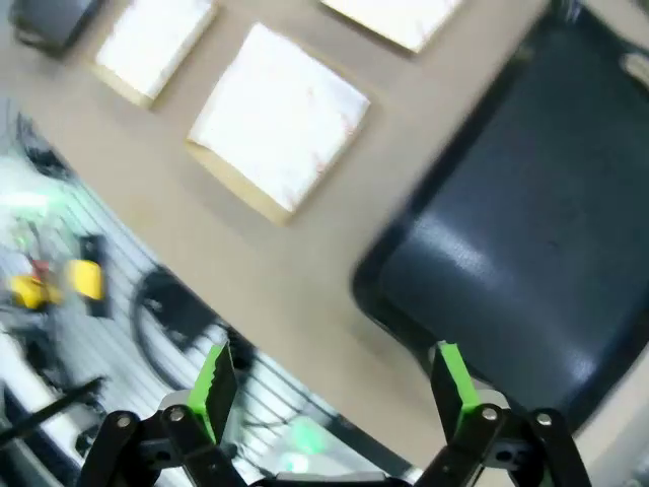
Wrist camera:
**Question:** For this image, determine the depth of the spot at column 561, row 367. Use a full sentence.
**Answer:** The distance between the lens and the spot at column 561, row 367 is 30.0 cm.

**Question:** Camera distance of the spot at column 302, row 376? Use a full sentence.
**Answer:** The distance from the camera to the spot at column 302, row 376 comes out to 35.4 cm.

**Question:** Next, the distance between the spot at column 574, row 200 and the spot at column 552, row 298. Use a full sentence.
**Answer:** A straight line from the spot at column 574, row 200 to the spot at column 552, row 298 would be 9.4 cm long.

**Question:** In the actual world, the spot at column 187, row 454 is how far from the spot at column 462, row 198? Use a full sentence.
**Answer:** A straight line from the spot at column 187, row 454 to the spot at column 462, row 198 would be 29.5 cm long.

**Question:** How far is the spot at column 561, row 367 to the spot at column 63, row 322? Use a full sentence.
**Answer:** The vector from the spot at column 561, row 367 to the spot at column 63, row 322 has a length of 81.7 cm.

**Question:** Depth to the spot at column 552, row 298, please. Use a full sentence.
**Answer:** The spot at column 552, row 298 sits 29.8 cm from the camera.

